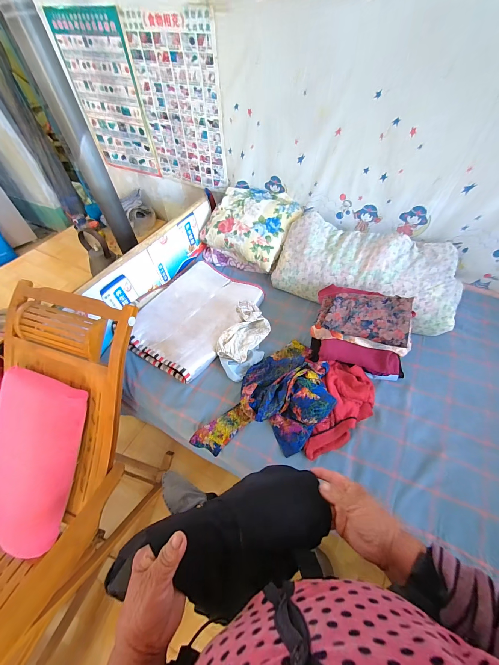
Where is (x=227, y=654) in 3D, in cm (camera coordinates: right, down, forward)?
(-1.9, 28.6, 23.8)

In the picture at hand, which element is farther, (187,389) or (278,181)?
(278,181)

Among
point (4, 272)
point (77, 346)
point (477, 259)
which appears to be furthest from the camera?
point (4, 272)

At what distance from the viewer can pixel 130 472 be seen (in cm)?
110.1

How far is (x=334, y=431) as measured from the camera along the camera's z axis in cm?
81.0

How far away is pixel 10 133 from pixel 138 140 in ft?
4.360

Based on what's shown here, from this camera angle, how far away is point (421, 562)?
1.060 feet

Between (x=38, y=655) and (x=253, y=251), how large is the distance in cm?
158.0

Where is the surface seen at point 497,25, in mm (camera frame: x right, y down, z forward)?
(635, -785, 687)

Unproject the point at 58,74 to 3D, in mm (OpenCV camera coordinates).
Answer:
(-635, -856, 893)

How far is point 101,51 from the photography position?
1.198 metres

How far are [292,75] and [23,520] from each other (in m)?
1.678

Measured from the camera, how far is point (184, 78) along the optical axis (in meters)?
1.116

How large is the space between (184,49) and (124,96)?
44.3 centimetres

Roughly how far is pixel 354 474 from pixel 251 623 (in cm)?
56.5

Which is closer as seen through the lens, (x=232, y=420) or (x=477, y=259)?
(x=232, y=420)

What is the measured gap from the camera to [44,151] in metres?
2.080

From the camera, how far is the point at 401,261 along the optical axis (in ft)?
3.388

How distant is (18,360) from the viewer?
35.20 inches

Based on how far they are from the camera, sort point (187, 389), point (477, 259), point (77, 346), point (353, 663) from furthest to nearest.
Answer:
1. point (477, 259)
2. point (187, 389)
3. point (77, 346)
4. point (353, 663)

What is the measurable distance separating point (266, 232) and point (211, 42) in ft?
2.257

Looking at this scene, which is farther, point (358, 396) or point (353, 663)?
point (358, 396)

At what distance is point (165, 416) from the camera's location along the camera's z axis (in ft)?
3.032
